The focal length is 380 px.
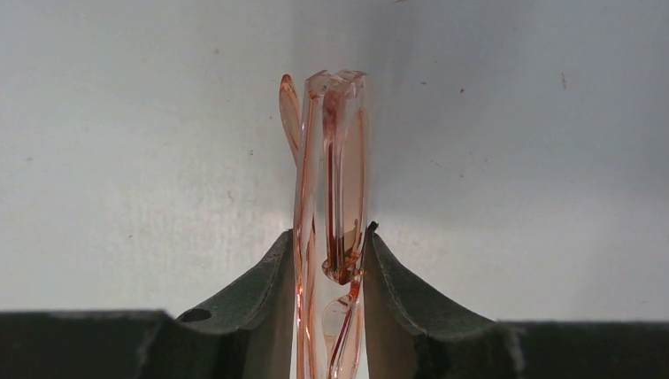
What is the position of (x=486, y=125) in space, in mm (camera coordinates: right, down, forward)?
(61, -26, 153)

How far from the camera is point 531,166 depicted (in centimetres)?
15.9

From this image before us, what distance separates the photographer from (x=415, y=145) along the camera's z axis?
0.157 metres

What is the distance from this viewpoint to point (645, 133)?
15.4cm

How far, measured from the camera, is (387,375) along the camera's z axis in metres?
0.073

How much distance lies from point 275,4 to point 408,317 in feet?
0.391

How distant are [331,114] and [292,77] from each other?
21 millimetres

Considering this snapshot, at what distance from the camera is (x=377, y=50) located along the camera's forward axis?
0.473ft

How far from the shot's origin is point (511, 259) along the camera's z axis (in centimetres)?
17.5

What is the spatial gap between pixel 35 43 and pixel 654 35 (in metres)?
0.232

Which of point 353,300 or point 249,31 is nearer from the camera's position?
point 249,31

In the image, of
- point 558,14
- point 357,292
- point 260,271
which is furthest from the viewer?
point 357,292

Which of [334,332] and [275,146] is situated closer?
[275,146]

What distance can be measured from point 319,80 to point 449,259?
0.325 feet

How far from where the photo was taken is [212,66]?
147 millimetres

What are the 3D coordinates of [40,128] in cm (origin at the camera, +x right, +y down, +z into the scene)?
(-12.2, -2.5, 15.6)

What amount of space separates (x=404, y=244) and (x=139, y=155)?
121 mm

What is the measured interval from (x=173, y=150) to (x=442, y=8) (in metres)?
0.119

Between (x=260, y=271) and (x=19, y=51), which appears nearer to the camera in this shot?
(x=260, y=271)

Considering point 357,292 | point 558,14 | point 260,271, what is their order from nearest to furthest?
1. point 260,271
2. point 558,14
3. point 357,292

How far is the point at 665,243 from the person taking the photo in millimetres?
171

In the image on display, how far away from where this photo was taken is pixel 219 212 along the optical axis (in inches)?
6.63

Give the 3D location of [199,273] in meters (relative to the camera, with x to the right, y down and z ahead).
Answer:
(-0.064, 0.040, 0.179)
